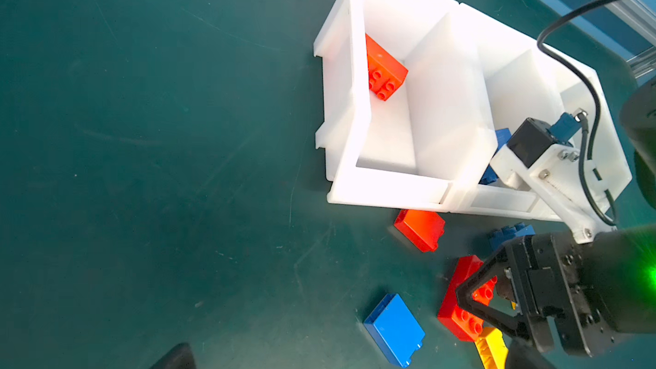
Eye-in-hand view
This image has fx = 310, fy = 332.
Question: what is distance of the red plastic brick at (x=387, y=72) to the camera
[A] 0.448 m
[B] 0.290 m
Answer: B

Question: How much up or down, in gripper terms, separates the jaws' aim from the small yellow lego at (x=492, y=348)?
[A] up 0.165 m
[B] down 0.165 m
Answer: B

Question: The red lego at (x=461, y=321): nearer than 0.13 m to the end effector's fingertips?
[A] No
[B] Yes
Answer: A

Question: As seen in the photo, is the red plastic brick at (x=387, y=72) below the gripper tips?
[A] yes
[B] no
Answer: B

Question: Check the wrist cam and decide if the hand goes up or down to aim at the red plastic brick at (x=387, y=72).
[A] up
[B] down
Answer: A

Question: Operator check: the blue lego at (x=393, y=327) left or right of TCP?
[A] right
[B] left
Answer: A

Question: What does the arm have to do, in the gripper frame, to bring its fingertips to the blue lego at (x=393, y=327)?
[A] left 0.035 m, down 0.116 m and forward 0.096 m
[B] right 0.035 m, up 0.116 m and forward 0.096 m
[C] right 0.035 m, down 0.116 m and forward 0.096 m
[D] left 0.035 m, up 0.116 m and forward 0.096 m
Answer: C

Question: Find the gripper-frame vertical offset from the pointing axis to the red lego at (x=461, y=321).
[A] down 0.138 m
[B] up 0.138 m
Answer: A

